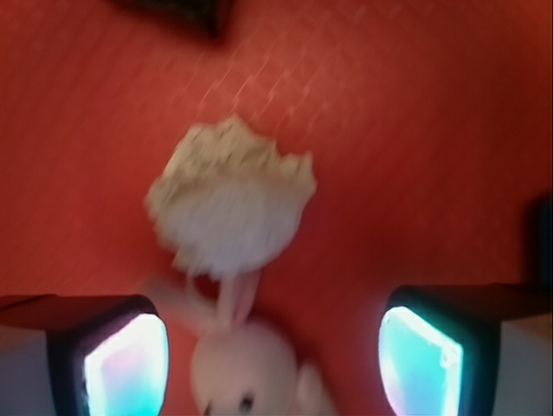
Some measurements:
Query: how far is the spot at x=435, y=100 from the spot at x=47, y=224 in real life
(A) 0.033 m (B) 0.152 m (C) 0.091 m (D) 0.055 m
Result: B
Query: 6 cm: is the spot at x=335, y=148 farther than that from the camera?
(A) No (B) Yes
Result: B
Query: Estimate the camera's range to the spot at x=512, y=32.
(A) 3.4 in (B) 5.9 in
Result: A
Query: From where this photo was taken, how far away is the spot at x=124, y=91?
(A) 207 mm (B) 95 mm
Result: B
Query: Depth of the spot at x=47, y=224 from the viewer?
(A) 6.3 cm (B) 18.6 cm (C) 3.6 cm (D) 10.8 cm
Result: D
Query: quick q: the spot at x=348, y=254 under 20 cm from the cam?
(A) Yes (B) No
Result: A
